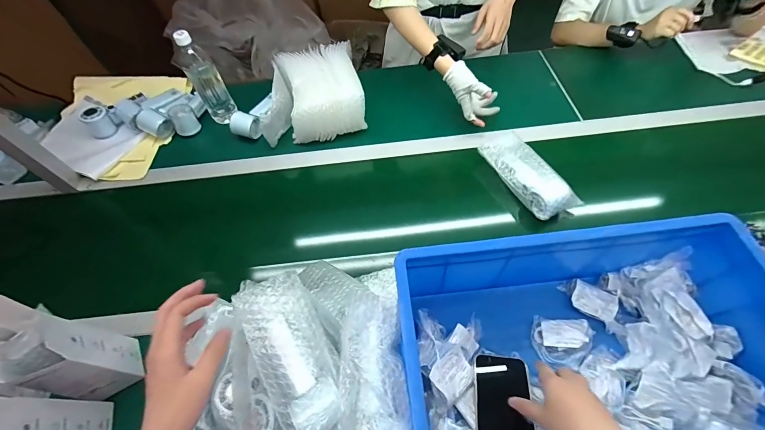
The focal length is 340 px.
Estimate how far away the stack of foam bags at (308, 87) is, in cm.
80.3
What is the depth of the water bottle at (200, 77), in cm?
79.1
